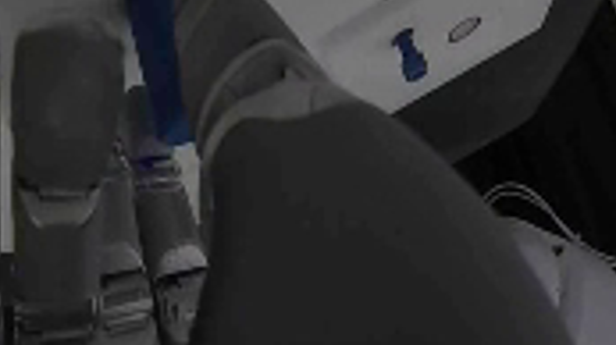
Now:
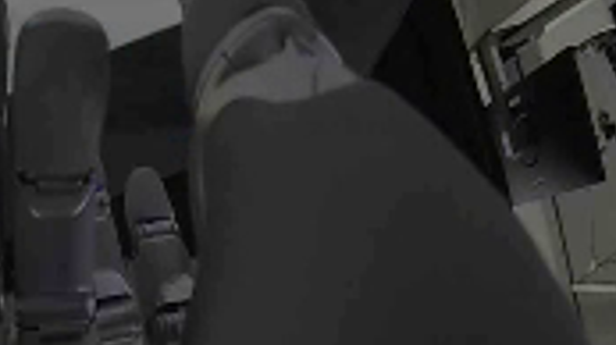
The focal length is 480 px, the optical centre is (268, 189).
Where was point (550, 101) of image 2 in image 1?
out of view
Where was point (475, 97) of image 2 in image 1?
out of view
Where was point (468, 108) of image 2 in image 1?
out of view
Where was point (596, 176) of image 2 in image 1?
out of view
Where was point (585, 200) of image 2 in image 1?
out of view
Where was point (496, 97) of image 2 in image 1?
out of view
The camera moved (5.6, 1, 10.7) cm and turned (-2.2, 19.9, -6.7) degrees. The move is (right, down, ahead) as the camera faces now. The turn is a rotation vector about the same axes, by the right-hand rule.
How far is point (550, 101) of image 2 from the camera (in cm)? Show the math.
Match in image 1: out of view, so can't triangulate
Depth by eye ~ 131.5 cm
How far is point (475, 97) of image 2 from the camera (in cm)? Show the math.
Match in image 1: out of view, so can't triangulate
Depth by eye ~ 130.2 cm
